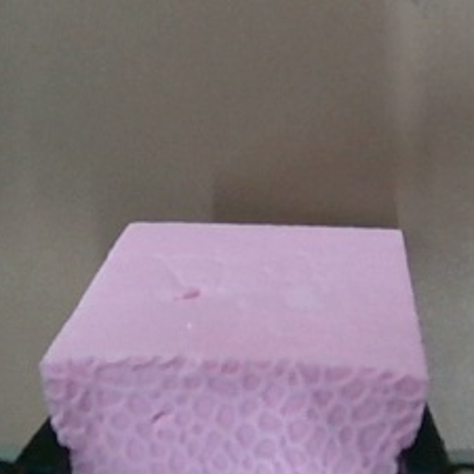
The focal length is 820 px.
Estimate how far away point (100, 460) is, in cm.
12.3
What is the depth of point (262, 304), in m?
0.137
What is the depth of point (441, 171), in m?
0.179
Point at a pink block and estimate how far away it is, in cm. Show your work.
Location: (234, 373)
Edge pixels: (53, 424), (418, 424)
Size in the image = 418 - 53 = 365 px
Real size ~ 5.5 cm
Depth = focal length * real size / size in the image = 820 * 5.5 / 365 = 12.4 cm
